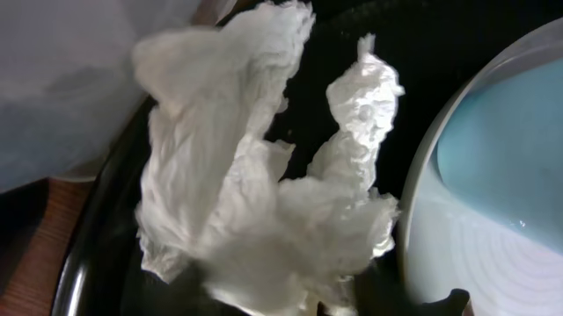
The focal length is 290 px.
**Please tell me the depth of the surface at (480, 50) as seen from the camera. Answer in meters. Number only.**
0.134

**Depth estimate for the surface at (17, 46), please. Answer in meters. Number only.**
0.102

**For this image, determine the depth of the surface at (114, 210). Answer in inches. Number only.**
3.9

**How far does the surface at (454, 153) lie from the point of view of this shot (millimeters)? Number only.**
111

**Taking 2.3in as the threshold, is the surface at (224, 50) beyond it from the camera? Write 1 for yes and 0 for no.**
1

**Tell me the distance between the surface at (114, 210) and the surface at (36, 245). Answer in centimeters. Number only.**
4.2

